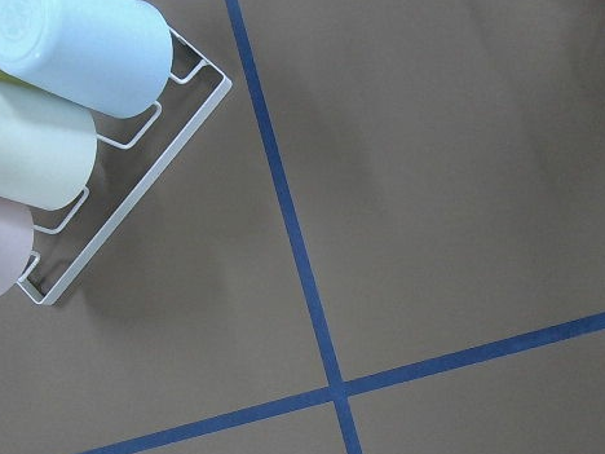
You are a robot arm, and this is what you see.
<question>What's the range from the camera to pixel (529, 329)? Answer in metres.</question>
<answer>The range from the camera to pixel (529, 329) is 0.374 metres.</answer>
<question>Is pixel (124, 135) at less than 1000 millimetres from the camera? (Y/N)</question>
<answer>Y</answer>
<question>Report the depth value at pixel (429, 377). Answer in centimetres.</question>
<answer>Along the camera's viewing axis, pixel (429, 377) is 38.6 centimetres out.</answer>
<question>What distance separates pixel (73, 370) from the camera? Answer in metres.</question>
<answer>From the lens, pixel (73, 370) is about 0.457 metres away.</answer>
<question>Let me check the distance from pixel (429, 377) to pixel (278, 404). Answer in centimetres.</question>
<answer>Pixel (429, 377) and pixel (278, 404) are 10.4 centimetres apart.</answer>
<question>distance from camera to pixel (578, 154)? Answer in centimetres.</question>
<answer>The range from the camera to pixel (578, 154) is 38.2 centimetres.</answer>
